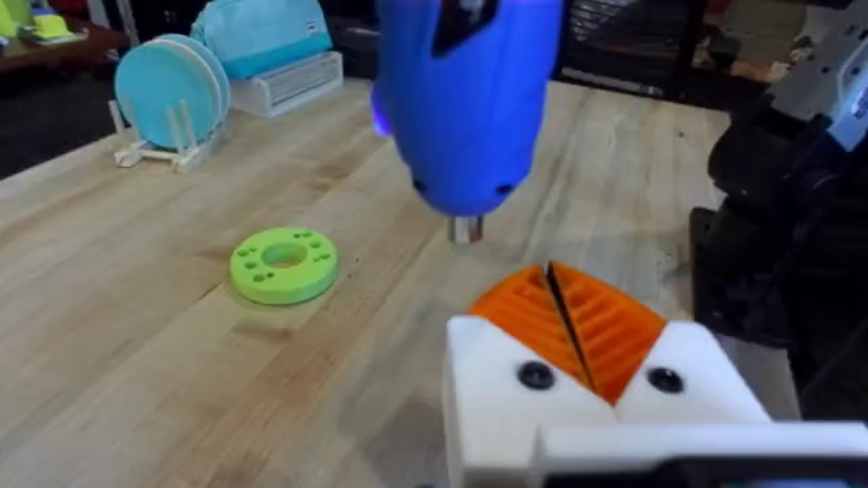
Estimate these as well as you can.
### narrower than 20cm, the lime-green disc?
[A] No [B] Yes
B

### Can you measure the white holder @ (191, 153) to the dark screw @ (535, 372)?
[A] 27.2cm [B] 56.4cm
B

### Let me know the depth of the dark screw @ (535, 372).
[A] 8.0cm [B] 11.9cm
B

